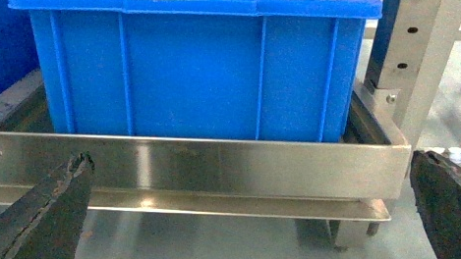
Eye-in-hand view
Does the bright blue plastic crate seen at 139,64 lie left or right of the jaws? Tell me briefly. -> Left, as far as I can tell.
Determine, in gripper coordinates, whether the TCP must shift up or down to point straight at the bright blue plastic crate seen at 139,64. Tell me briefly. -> You'd move down.
